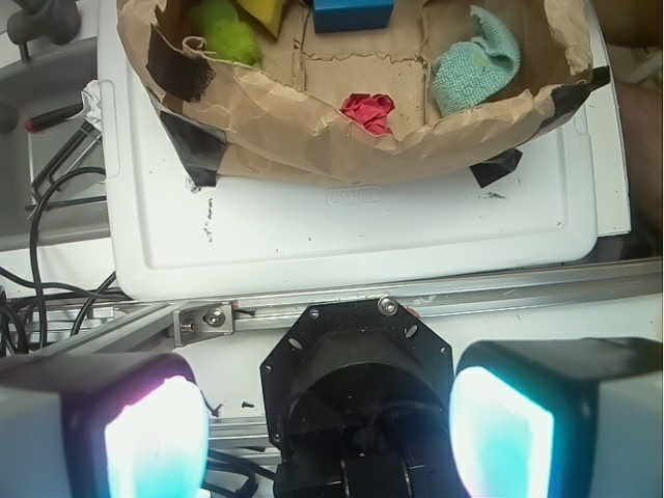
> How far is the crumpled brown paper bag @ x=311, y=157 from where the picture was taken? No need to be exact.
It's roughly 19 centimetres from the lens.
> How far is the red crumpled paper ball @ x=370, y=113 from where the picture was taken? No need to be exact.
It's roughly 26 centimetres from the lens.
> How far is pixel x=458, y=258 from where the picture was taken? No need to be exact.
It's roughly 30 centimetres from the lens.
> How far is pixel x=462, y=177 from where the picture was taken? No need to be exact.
It's roughly 30 centimetres from the lens.
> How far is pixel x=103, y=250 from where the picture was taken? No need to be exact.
It's roughly 36 centimetres from the lens.
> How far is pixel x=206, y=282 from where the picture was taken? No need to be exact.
It's roughly 31 centimetres from the lens.
